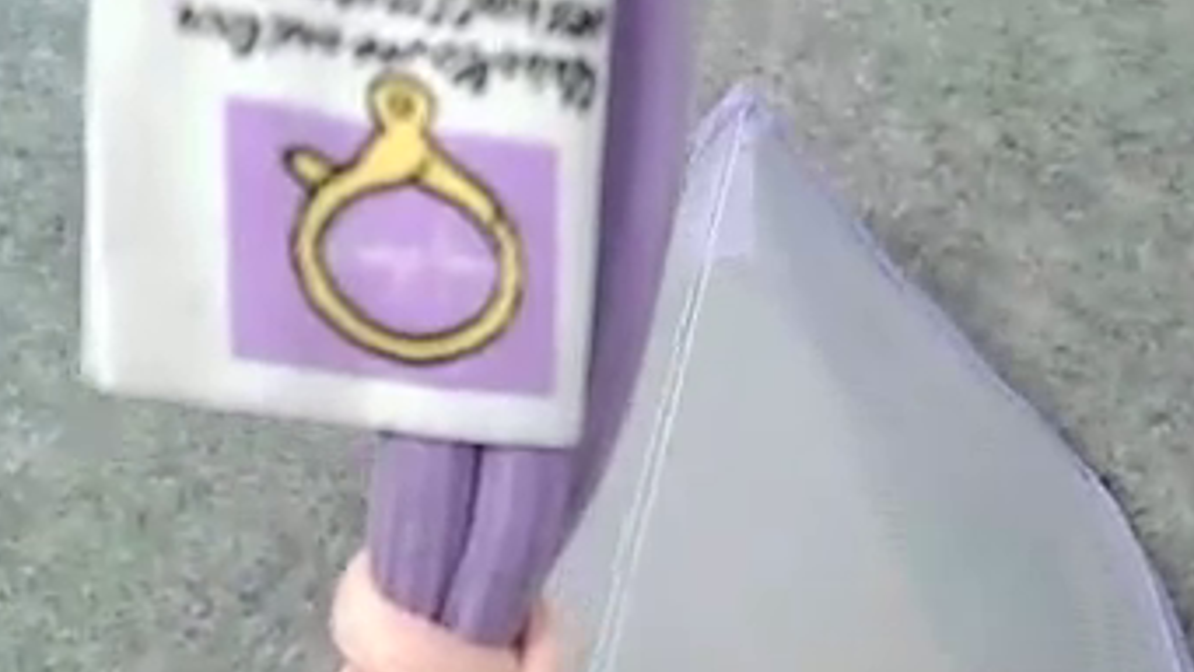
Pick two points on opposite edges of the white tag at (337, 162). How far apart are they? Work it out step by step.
Real span ~ 2.6 cm
Edge pixels: (89, 136), (597, 190)
Span in pixels = sqrt((597 - 89)**2 + (190 - 136)**2) = 511 px
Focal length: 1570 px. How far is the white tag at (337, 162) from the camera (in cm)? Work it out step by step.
Distance from the camera = focal length * real span / span in pixels = 1570 * 2.6 / 511 = 8.0 cm
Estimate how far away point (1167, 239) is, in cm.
34.5
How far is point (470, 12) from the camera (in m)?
0.08
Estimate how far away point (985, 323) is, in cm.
34.3
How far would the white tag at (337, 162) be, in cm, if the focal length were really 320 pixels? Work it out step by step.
Distance from the camera = focal length * real span / span in pixels = 320 * 2.6 / 511 = 1.6 cm
